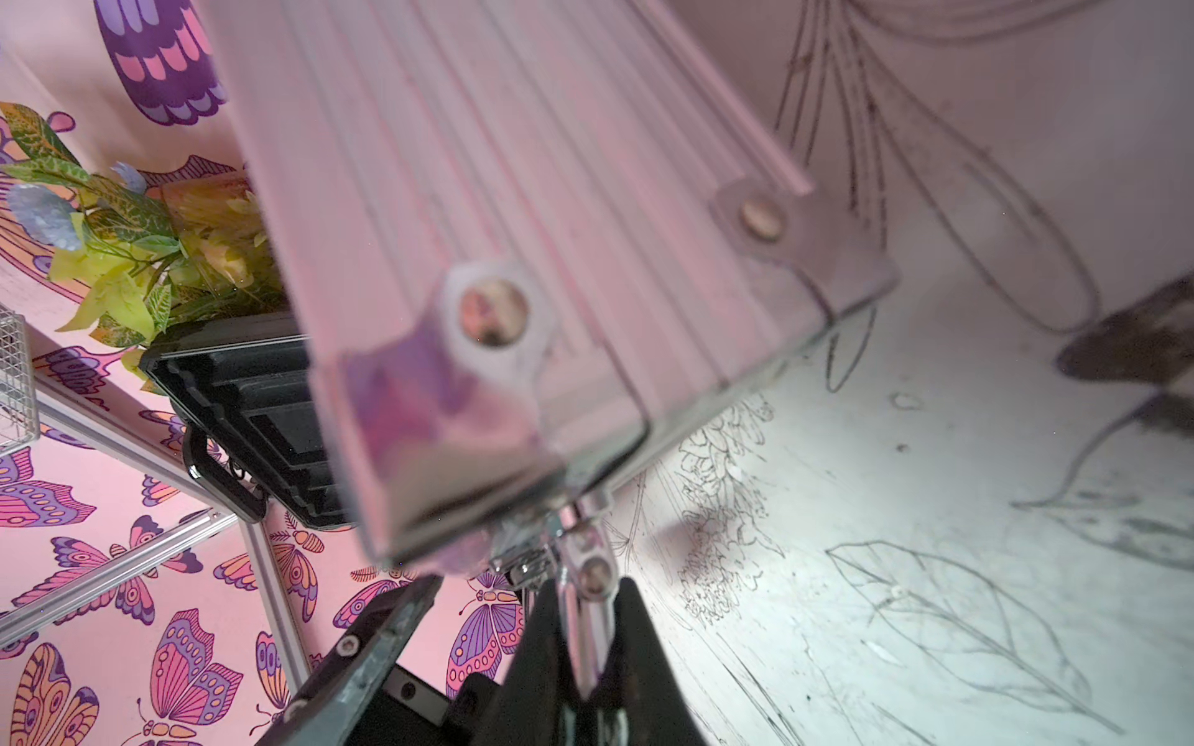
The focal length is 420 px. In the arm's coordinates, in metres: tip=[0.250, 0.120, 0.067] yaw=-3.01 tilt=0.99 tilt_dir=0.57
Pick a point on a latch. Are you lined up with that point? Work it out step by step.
Latch: pixel (570, 560)
Going straight down, the gripper lands at: (760, 459)
Offset right in the image ≈ -0.001 m
Offset up in the image ≈ 0.027 m (measured in the arm's xy plane; from this camera angle, the point appears below the landing spot)
Image right, in the arm's axes = (cos(yaw), sin(yaw)) = (cos(-3.01), sin(-3.01)) = (-0.991, -0.131)
Image up, in the arm's axes = (-sin(yaw), cos(yaw)) = (0.131, -0.991)
Move = offset right · image right + offset up · image up = -0.001 · (-0.991, -0.131) + 0.027 · (0.131, -0.991) = (0.005, -0.027) m
New position = tip + move = (0.250, 0.120) + (0.005, -0.027) = (0.255, 0.093) m
Length of the move = √(0.005² + (-0.027)²) = 0.027 m
Lined up (within 0.02 m)? 0.027 ≥ 0.02, so no
